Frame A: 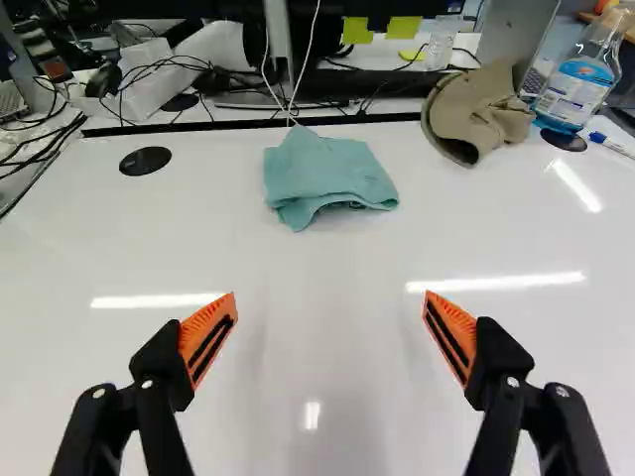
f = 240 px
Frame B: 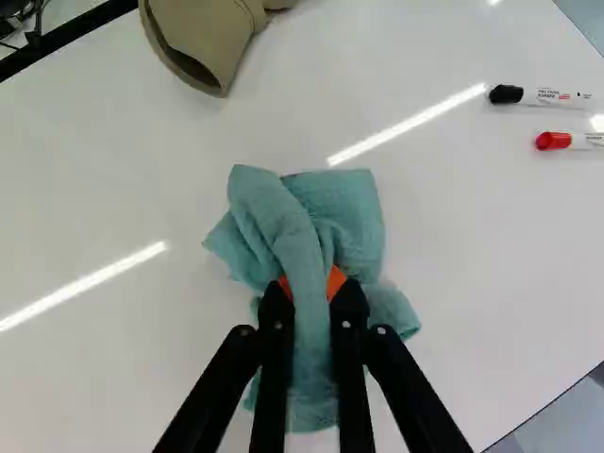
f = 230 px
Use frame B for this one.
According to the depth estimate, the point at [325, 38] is 10.1 inches from the camera.
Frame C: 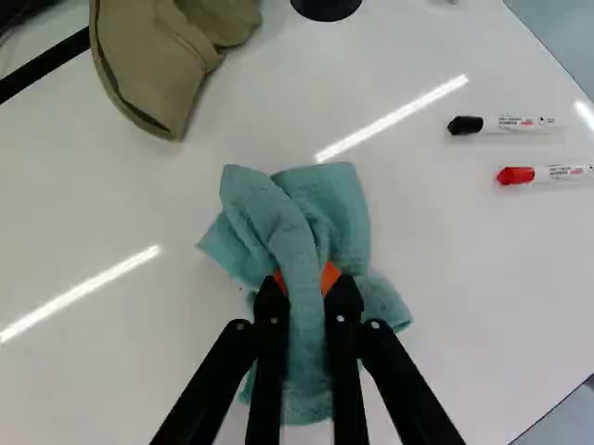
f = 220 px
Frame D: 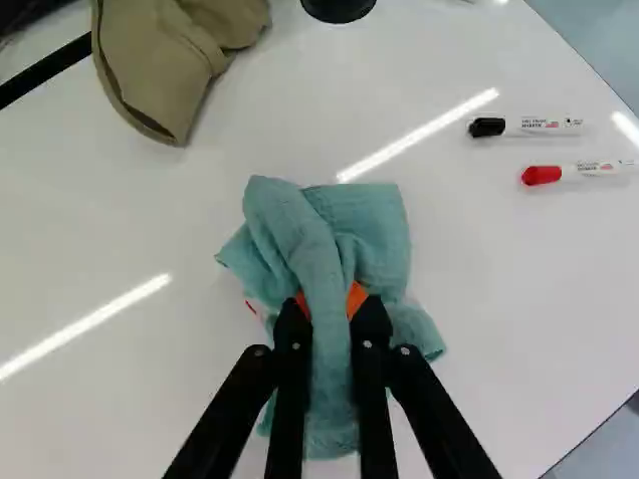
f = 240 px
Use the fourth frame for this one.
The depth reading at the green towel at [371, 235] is 6.1 inches.
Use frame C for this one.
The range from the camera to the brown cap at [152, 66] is 8.5 inches.
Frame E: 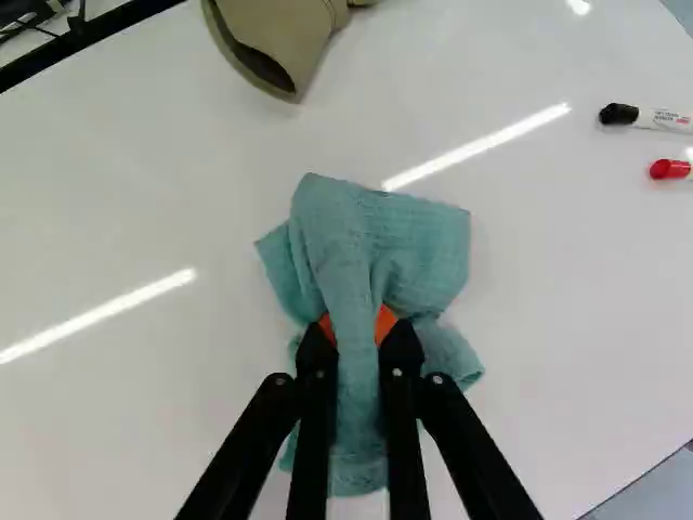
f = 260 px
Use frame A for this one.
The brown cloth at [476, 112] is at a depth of 18.6 inches.
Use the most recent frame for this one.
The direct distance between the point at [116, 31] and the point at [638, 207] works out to 21.9 inches.
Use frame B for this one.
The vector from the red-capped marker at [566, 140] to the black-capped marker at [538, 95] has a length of 2.2 inches.
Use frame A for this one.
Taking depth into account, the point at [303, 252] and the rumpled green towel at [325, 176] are 4.5 inches apart.
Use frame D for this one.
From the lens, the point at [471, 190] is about 8.9 inches away.
